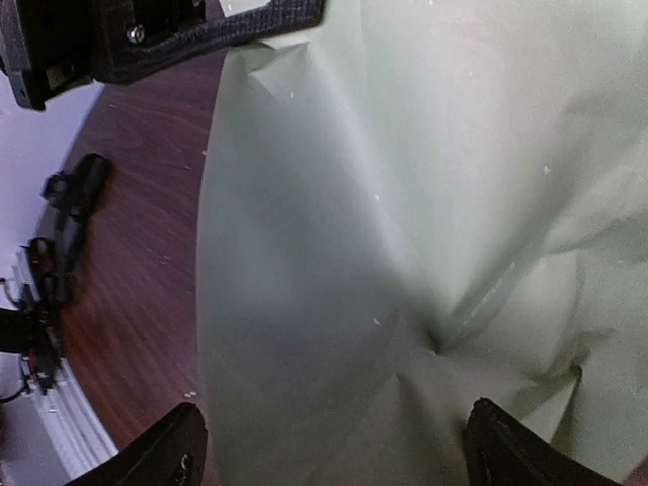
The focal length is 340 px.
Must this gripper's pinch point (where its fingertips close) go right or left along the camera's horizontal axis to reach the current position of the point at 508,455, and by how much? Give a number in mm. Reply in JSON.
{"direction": "right", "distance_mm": 43}

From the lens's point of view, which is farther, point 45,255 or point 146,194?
point 45,255

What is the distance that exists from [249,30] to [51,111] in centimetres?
56.8

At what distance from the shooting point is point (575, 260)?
14.1 cm

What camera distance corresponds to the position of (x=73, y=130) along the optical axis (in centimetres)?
44.4

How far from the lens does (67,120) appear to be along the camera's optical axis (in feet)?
1.429

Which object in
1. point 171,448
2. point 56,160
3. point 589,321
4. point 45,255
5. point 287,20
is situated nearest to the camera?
point 171,448

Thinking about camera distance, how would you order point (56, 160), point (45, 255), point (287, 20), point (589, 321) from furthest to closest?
point (56, 160)
point (45, 255)
point (589, 321)
point (287, 20)

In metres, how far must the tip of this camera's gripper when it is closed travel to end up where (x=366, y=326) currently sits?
0.089

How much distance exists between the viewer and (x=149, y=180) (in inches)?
11.79

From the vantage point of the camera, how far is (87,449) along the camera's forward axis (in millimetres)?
260

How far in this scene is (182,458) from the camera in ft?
0.257

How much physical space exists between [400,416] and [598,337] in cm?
11.2

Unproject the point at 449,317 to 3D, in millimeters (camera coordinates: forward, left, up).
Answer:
(165, -61, -39)

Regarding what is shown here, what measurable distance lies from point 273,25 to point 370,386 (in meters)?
0.173

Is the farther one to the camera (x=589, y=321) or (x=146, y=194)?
(x=146, y=194)

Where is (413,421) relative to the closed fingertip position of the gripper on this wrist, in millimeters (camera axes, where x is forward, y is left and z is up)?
(67, -43, -40)

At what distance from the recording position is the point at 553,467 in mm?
51

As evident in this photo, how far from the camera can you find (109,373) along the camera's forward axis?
0.266 meters

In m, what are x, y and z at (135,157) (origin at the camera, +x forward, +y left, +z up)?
(0.325, 0.211, 0.091)

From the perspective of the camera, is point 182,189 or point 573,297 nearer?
point 573,297

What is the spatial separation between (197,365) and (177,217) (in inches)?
4.79

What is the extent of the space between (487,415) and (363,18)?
0.122 meters

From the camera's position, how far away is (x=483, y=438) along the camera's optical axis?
0.081 m

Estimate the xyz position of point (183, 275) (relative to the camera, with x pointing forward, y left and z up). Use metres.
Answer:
(0.248, 0.112, -0.027)

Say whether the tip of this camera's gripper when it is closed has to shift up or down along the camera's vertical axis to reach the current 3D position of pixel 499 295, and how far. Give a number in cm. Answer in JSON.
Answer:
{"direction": "up", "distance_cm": 2.7}

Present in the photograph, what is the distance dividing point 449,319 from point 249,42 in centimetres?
15.4
